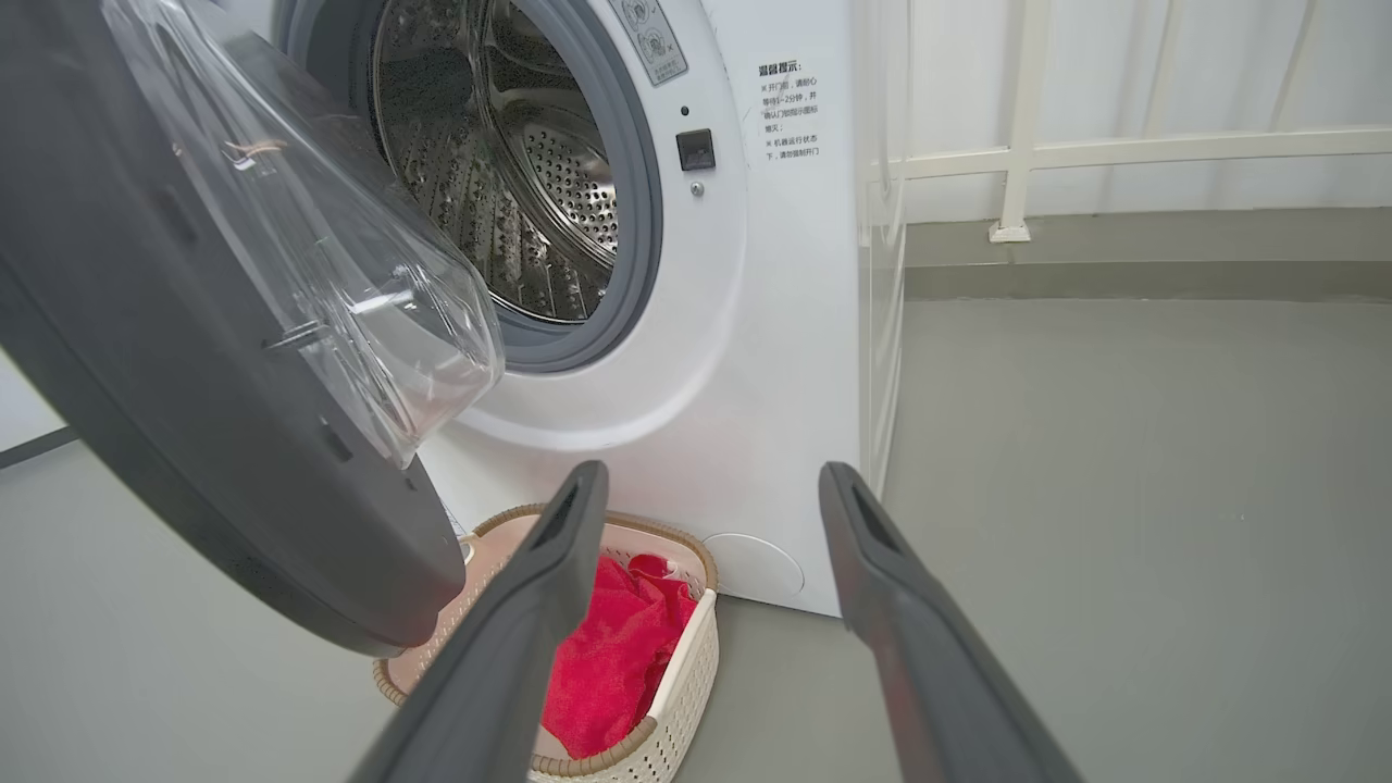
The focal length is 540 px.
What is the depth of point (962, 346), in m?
0.932
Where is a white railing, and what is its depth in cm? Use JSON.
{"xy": [1031, 156], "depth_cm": 99.6}
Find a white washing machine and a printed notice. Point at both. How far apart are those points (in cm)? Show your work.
White washing machine: pixel (698, 295), depth ≈ 38.4 cm
Printed notice: pixel (790, 110), depth ≈ 27.7 cm
Gap across the image ≈ 8.4 cm
Depth gap = 38.4 - 27.7 = 10.7 cm
Distance = √(gap across the image² + depth gap²) = √(8.4² + 10.7²) = 13.6 cm
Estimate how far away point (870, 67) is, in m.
0.283
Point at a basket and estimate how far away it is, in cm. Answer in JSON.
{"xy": [645, 757], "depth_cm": 38.0}
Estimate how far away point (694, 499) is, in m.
0.501
